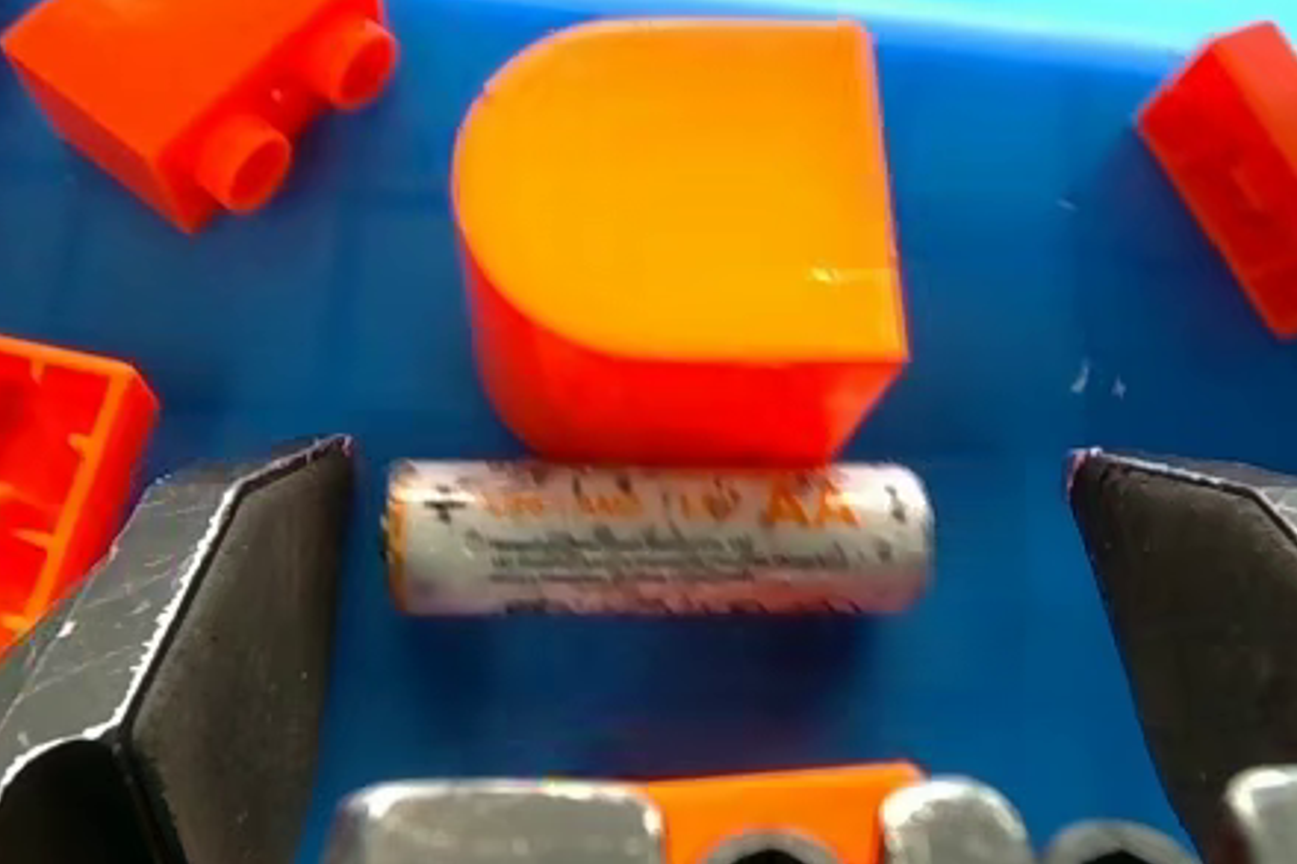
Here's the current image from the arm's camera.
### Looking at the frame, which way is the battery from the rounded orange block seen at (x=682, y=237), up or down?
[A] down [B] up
A

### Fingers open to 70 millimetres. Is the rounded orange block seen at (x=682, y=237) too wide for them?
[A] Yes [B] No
B

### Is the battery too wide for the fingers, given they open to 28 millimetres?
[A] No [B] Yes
A

